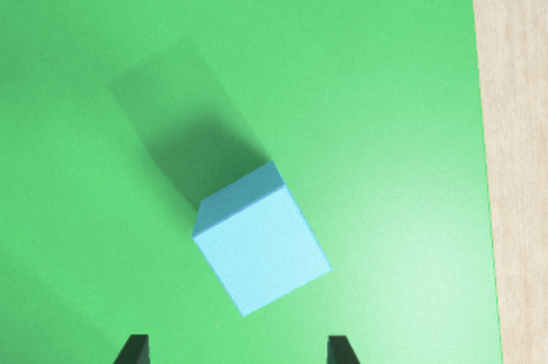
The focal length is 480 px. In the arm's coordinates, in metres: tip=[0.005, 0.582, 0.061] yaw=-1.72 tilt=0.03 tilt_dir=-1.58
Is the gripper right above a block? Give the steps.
Block: at (257, 239)
Going straight down, the gripper lands at: (236, 264)
Gap right in the picture ≈ 0.011 m
Gap up in the picture ≈ 0.014 m
Picture right, in the arm's axes = (cos(yaw), sin(yaw)) = (cos(-1.72), sin(-1.72)) = (-0.149, -0.989)
Picture up, in the arm's axes = (-sin(yaw), cos(yaw)) = (0.989, -0.149)
Move = gap right × picture right + gap up × picture up = 0.011 × (-0.149, -0.989) + 0.014 × (0.989, -0.149) = (0.012, -0.013) m
Target = tip + move = (0.005, 0.582) + (0.012, -0.013) = (0.017, 0.569) m
Length of the move = √(0.012² + (-0.013)²) = 0.018 m
Lined up (within 0.02 m)? 0.018 < 0.02, so yes
